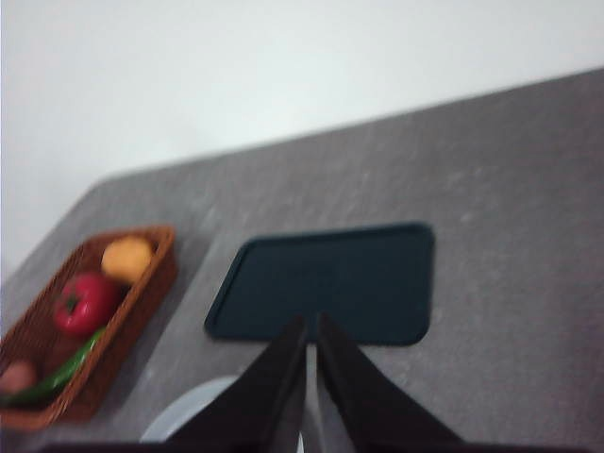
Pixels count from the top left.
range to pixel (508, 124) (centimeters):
58.6
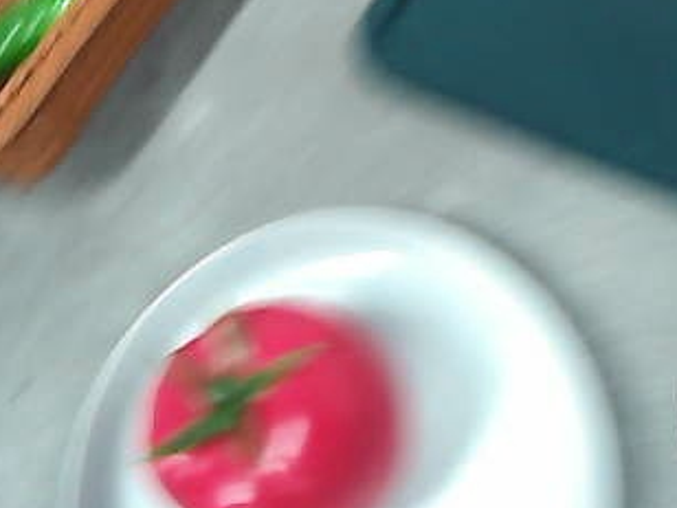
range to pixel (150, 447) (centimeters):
31.7
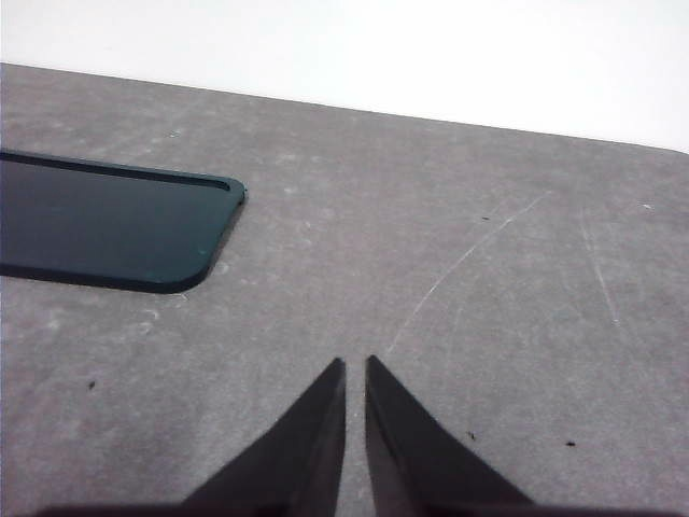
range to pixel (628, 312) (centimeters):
35.8
